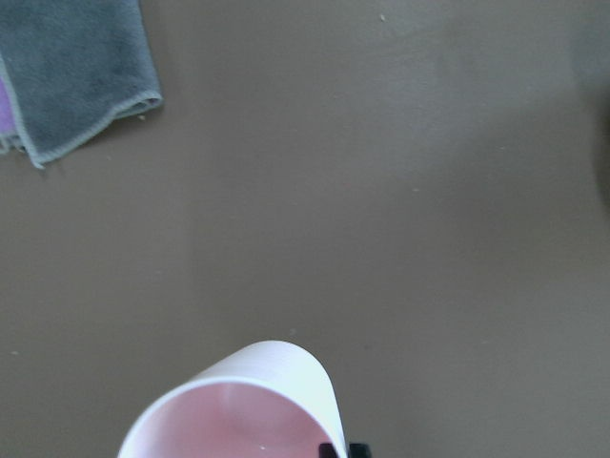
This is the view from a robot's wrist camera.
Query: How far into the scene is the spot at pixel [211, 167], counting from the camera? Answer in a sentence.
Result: In this image, the depth of the spot at pixel [211, 167] is roughly 11.8 inches.
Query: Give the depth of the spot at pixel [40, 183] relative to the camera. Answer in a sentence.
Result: The spot at pixel [40, 183] lies at roughly 12.5 inches from the camera.
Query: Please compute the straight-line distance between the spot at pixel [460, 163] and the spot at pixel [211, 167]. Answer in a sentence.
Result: The Euclidean distance from the spot at pixel [460, 163] to the spot at pixel [211, 167] measures 6.5 inches.
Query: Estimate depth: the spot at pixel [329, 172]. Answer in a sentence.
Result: The depth of the spot at pixel [329, 172] is 11.4 inches.
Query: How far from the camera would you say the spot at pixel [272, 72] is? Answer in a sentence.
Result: Looking through the camera, the spot at pixel [272, 72] is about 11.9 inches away.
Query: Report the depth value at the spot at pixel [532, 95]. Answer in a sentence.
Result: From the viewpoint of this photo, the spot at pixel [532, 95] is 10.9 inches away.
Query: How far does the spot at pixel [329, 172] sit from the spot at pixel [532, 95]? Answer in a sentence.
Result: In the real scene, the spot at pixel [532, 95] and the spot at pixel [329, 172] are separated by 5.3 inches, point to point.
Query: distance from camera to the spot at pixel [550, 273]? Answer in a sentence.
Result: The camera's distance to the spot at pixel [550, 273] comes out to 10.3 inches.
